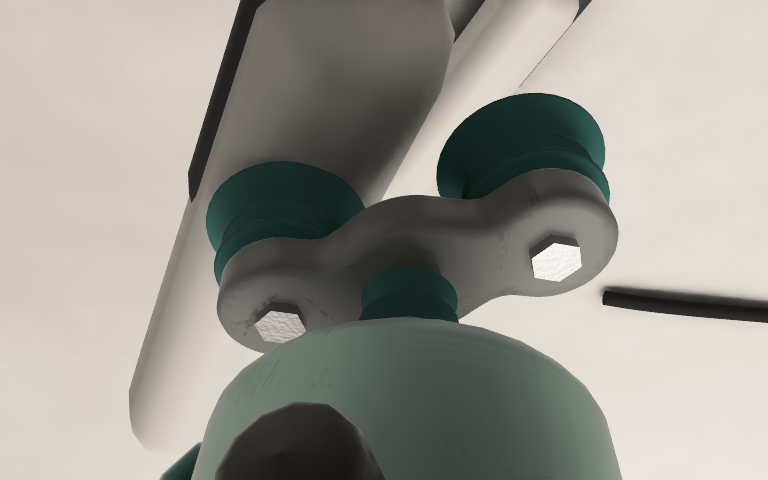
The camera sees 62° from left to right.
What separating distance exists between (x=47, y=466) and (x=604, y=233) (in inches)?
31.20

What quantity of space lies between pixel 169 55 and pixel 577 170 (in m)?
0.356

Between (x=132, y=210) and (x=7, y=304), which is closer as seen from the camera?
(x=132, y=210)

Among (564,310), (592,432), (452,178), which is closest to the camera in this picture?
(592,432)

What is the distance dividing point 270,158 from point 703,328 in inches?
20.34

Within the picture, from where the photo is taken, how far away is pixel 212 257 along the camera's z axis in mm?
140

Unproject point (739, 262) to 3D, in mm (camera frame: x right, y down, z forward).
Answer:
(272, 17, 493)

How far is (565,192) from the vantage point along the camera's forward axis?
0.101m

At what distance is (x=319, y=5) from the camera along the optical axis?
10.7 cm

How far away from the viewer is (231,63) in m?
0.123

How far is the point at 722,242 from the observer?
1.579 ft

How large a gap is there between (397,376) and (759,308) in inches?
21.36

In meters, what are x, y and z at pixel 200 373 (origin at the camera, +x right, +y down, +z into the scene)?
(-0.046, 0.033, 0.162)

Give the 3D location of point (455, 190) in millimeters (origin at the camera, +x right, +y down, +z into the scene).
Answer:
(14, -10, 125)

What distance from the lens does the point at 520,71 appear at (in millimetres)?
349

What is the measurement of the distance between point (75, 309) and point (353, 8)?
1.746ft

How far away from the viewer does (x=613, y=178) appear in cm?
44.9

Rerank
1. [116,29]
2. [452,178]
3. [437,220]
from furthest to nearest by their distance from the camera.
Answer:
[116,29], [452,178], [437,220]

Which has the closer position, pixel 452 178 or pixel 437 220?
pixel 437 220

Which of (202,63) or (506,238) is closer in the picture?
(506,238)

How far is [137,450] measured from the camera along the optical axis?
0.699 meters

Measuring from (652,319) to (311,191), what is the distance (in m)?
0.483

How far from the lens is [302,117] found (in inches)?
4.58
